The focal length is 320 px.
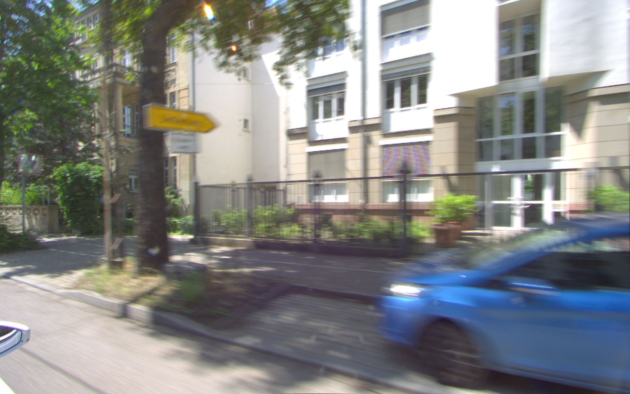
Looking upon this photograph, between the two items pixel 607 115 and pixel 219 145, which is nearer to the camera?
pixel 607 115

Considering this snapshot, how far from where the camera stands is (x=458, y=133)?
1270 centimetres

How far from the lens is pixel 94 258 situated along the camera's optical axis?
906cm

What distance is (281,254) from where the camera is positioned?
8766mm

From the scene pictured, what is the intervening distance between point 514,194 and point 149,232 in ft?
40.3

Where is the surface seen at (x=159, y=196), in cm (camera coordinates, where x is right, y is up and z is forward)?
(-292, 12, 602)

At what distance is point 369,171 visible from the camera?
47.3ft

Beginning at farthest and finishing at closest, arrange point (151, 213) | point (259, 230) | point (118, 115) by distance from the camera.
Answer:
point (259, 230) > point (118, 115) > point (151, 213)

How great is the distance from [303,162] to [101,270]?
10579 mm

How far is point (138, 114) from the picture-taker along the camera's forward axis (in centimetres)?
622

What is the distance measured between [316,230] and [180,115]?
4.88m

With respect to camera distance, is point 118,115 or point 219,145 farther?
point 219,145

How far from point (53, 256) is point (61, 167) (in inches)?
274

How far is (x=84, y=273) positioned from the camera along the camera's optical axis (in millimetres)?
6934

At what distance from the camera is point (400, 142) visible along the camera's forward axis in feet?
45.2

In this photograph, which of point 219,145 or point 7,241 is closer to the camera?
point 7,241

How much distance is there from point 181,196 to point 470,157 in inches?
646

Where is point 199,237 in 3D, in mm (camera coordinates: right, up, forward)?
(-4062, -1171, 11252)

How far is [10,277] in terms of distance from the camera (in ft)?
23.7

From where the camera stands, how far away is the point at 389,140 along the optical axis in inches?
551

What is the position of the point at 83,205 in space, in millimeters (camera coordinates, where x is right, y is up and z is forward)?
(-10532, -101, 14646)

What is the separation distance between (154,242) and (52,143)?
1411 cm

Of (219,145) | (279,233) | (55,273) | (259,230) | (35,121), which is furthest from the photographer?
(219,145)
